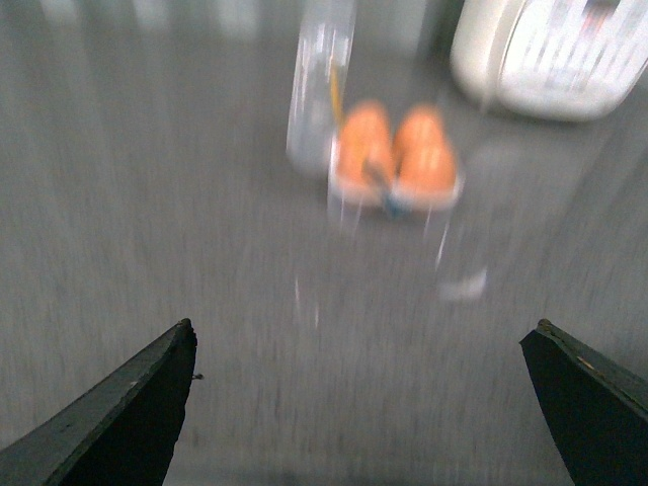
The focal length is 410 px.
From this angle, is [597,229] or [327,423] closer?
[327,423]

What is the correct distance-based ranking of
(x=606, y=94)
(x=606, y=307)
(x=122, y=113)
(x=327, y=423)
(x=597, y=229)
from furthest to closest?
(x=606, y=94) → (x=122, y=113) → (x=597, y=229) → (x=606, y=307) → (x=327, y=423)

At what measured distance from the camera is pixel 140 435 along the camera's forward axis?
0.245 ft

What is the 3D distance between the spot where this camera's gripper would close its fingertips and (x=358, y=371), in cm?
9.2

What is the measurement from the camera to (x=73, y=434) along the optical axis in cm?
6.3

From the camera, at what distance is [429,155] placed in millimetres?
273

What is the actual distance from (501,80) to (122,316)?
15.19 inches

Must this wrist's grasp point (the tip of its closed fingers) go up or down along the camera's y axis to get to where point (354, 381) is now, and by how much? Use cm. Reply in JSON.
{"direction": "down", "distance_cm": 3.8}

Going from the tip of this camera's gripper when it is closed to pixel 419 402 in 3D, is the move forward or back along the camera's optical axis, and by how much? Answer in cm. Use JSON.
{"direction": "forward", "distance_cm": 7.8}

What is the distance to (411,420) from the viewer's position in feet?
0.573

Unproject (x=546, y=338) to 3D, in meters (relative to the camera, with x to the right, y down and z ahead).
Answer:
(0.051, 0.021, 0.092)

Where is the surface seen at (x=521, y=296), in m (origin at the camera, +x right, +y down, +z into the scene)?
(0.111, 0.026, 0.224)

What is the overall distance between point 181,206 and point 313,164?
0.295 feet

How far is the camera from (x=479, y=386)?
18.8cm

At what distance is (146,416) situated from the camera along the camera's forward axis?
3.02 inches

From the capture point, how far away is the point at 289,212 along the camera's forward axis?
9.72 inches

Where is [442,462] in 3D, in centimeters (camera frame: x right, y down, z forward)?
(4.9, 8.8, 16.5)

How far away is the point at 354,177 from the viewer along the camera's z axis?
0.268 meters

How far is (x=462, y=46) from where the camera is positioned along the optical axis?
1.329 ft

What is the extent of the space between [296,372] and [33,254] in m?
0.152

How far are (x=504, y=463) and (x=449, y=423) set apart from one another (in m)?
0.026

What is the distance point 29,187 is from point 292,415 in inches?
8.28

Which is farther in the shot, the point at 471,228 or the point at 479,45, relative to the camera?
the point at 479,45

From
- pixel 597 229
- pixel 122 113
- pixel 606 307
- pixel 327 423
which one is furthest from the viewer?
pixel 122 113

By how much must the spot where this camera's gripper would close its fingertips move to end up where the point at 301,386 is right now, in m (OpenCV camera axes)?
(-0.019, 0.039, 0.077)

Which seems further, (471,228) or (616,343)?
(471,228)

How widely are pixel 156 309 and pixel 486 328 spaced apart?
0.166m
